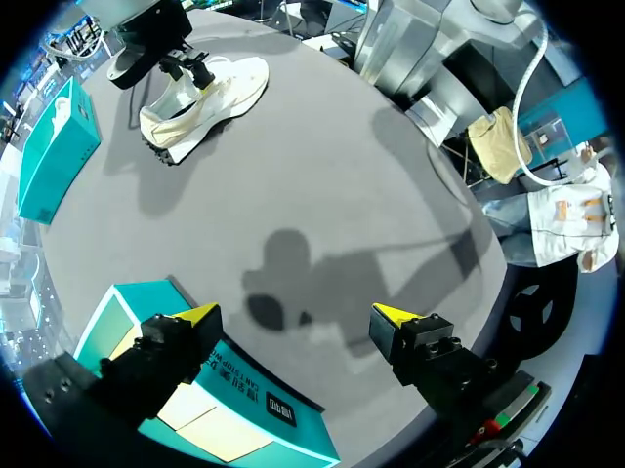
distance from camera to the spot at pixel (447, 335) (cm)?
6.5
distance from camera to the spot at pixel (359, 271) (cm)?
33.2
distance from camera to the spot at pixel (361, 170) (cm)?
36.0
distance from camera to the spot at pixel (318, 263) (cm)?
32.4
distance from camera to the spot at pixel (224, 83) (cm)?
26.0
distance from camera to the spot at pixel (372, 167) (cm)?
36.5
